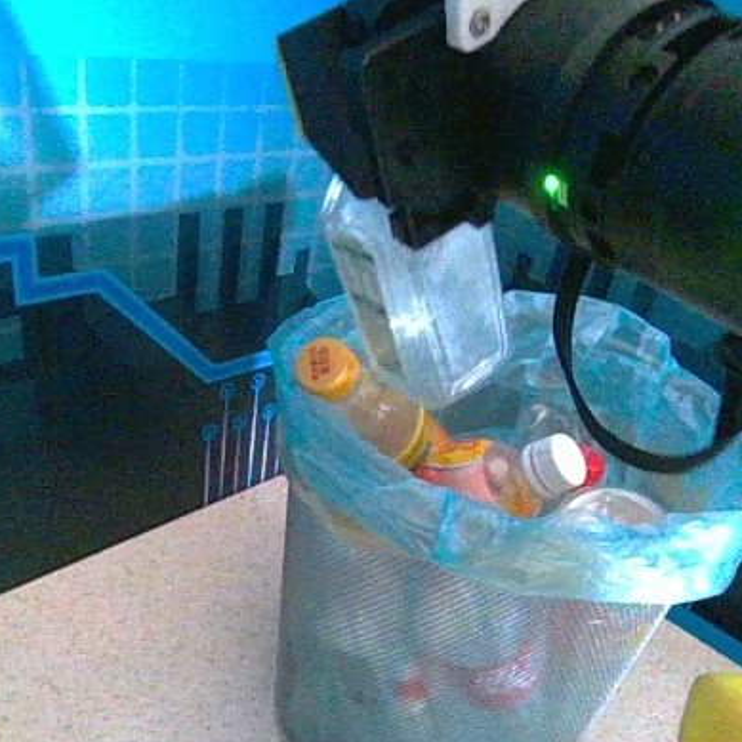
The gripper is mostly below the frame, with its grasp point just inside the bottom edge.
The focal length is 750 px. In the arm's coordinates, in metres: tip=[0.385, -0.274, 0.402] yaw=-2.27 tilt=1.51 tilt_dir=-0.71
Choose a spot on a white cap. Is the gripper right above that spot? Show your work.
White cap: pixel (559, 460)
Going straight down, the gripper lands: below the image
Offset right in the image ≈ 0.133 m
Offset up in the image ≈ 0.258 m
Image right, in the arm's axes = (cos(yaw), sin(yaw)) = (cos(-2.27), sin(-2.27)) = (-0.644, -0.765)
Image up, in the arm's axes = (-sin(yaw), cos(yaw)) = (0.765, -0.644)
Move = offset right * image right + offset up * image up = 0.133 * (-0.644, -0.765) + 0.258 * (0.765, -0.644) = (0.112, -0.268) m
New position = tip + move = (0.385, -0.274) + (0.112, -0.268) = (0.497, -0.542) m
Distance to move = sqrt(0.112^2 + (-0.268)^2) = 0.290 m
Lined up (within 0.02 m)? 0.290 >= 0.02, so no
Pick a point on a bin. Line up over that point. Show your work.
Bin: pixel (374, 651)
Going straight down, the gripper lands: below the image
Offset right in the image ≈ 0.059 m
Offset up in the image ≈ 0.226 m
Image right, in the arm's axes = (cos(yaw), sin(yaw)) = (cos(-2.27), sin(-2.27)) = (-0.644, -0.765)
Image up, in the arm's axes = (-sin(yaw), cos(yaw)) = (0.765, -0.644)
Move = offset right * image right + offset up * image up = 0.059 * (-0.644, -0.765) + 0.226 * (0.765, -0.644) = (0.135, -0.191) m
New position = tip + move = (0.385, -0.274) + (0.135, -0.191) = (0.520, -0.465) m
Distance to move = sqrt(0.135^2 + (-0.191)^2) = 0.234 m
Lined up before moving (within 0.02 m)? 0.234 >= 0.02, so no
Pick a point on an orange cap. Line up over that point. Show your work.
Orange cap: pixel (327, 369)
Going straight down, the gripper lands: below the image
Offset right in the image ≈ 0.010 m
Offset up in the image ≈ 0.275 m
Image right, in the arm's axes = (cos(yaw), sin(yaw)) = (cos(-2.27), sin(-2.27)) = (-0.644, -0.765)
Image up, in the arm's axes = (-sin(yaw), cos(yaw)) = (0.765, -0.644)
Move = offset right * image right + offset up * image up = 0.010 * (-0.644, -0.765) + 0.275 * (0.765, -0.644) = (0.204, -0.185) m
New position = tip + move = (0.385, -0.274) + (0.204, -0.185) = (0.589, -0.459) m
Distance to move = sqrt(0.204^2 + (-0.185)^2) = 0.275 m
Lined up before moving (within 0.02 m)? 0.275 >= 0.02, so no
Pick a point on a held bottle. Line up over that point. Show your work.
Held bottle: pixel (422, 298)
Going straight down, the gripper lands: below the image
Offset right in the image ≈ 0.030 m
Offset up in the image ≈ 0.172 m
Image right, in the arm's axes = (cos(yaw), sin(yaw)) = (cos(-2.27), sin(-2.27)) = (-0.644, -0.765)
Image up, in the arm's axes = (-sin(yaw), cos(yaw)) = (0.765, -0.644)
Move = offset right * image right + offset up * image up = 0.030 * (-0.644, -0.765) + 0.172 * (0.765, -0.644) = (0.112, -0.134) m
New position = tip + move = (0.385, -0.274) + (0.112, -0.134) = (0.497, -0.408) m
Distance to move = sqrt(0.112^2 + (-0.134)^2) = 0.175 m
Lined up before moving (within 0.02 m)? 0.175 >= 0.02, so no
